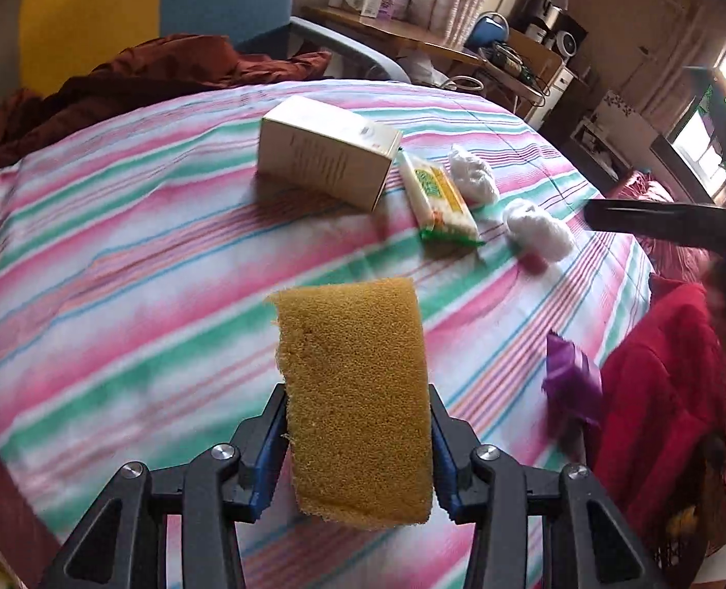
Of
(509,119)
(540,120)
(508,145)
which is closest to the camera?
(508,145)

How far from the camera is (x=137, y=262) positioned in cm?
15.3

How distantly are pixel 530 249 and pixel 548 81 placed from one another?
199.4 cm

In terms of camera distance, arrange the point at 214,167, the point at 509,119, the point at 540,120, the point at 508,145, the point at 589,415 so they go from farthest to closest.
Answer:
the point at 540,120 → the point at 509,119 → the point at 508,145 → the point at 214,167 → the point at 589,415

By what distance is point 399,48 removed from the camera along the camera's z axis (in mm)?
688

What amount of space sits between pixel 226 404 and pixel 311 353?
0.071m

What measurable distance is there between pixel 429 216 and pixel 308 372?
16.8 cm

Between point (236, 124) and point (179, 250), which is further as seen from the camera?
point (236, 124)

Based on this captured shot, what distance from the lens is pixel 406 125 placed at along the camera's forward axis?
1.110ft

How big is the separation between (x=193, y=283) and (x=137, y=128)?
20.8 cm

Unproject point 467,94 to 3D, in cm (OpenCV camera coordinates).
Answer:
(21.6, -41.3, 53.3)

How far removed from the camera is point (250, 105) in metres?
0.276

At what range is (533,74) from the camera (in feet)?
4.136

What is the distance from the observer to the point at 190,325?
14.5 centimetres

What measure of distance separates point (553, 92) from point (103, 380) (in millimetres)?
2428

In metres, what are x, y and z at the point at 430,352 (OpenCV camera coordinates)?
(0.039, 0.033, 0.179)

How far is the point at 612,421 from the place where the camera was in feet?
0.517

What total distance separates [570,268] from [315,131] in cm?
27.6

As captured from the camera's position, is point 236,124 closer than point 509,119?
Yes

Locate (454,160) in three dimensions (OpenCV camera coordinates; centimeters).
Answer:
(8.7, -12.7, 27.1)

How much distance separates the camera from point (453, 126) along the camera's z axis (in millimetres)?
385

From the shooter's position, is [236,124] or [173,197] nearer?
[173,197]

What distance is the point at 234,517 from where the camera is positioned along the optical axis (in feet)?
0.189
